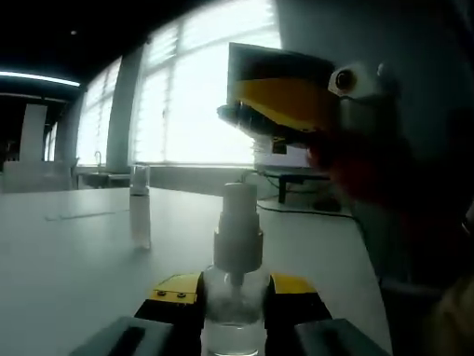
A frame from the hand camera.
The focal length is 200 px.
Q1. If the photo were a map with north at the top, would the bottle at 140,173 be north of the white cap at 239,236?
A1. yes

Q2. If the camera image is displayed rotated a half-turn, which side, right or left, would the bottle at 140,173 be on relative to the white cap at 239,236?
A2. right

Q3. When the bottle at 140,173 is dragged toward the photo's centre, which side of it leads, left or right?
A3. right

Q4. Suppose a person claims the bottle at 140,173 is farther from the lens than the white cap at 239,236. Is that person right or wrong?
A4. right

